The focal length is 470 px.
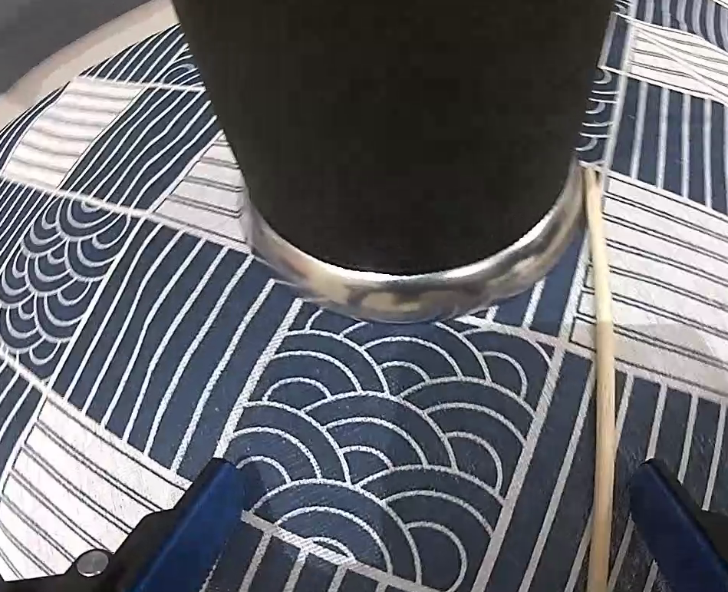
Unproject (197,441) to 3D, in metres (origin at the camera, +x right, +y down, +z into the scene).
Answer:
(-0.048, 0.040, 0.124)

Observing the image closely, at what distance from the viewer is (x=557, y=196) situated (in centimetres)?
13.0

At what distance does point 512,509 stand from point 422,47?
103mm

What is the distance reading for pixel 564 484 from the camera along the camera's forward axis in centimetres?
10.4

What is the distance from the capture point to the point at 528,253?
0.424 feet

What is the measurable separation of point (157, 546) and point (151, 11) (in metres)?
0.363

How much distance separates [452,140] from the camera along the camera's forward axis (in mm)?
87

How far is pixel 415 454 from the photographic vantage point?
0.115 metres

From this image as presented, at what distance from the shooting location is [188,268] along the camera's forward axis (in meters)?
0.153

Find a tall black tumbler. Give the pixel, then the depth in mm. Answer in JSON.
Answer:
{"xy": [390, 64], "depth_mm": 71}

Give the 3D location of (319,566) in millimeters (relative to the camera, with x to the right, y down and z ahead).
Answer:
(-13, 66, 104)

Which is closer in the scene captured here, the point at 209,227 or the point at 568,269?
the point at 568,269

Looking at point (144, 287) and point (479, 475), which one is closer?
point (479, 475)

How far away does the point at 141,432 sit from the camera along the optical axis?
12.7 cm

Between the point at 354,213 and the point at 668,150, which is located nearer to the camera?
the point at 354,213

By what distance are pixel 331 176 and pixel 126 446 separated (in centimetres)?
9.9

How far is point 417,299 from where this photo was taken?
0.422ft

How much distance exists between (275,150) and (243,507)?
0.289 ft
